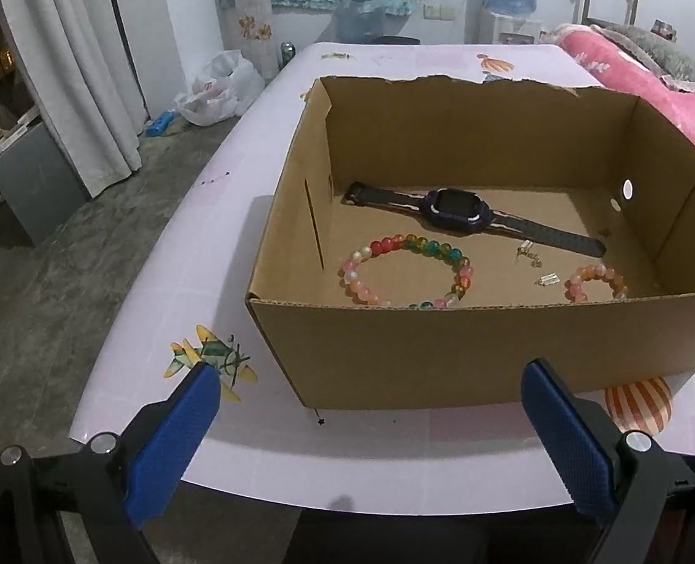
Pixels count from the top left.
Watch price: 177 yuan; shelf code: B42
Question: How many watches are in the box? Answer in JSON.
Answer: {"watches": 1}

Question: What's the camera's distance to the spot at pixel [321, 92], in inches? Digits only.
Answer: 10.5

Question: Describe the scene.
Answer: An open cardboard box holding a dark watch, beaded bracelets and small trinkets sits on a pale table with a printed cover. Two gripper fingers with blue pads are in the foreground. Behind the table are a grey floor, a light curtain, a white plastic bag and some pink bedding.

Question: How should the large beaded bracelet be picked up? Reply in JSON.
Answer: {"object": "large beaded bracelet", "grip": "gently pinch a few beads", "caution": "avoid pulling hard, as the string could snap"}

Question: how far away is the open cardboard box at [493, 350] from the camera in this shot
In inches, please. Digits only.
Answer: 6.0

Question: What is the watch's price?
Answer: 177 yuan

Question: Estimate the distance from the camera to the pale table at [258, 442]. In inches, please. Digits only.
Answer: 8.2

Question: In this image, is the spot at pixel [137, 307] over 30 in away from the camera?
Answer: no

